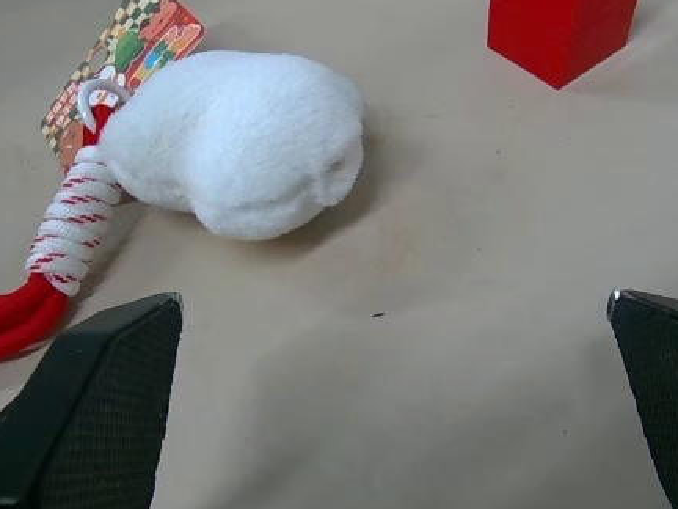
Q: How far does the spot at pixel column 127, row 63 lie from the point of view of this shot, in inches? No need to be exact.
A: approx. 7 in
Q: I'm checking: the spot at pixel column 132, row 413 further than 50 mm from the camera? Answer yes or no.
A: yes
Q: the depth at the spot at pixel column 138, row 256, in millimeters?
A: approx. 158 mm
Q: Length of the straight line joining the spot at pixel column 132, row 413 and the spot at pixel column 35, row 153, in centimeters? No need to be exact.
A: approx. 14 cm
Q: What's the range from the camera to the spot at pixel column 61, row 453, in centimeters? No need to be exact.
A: approx. 6 cm
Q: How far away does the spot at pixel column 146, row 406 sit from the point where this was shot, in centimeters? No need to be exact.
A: approx. 8 cm
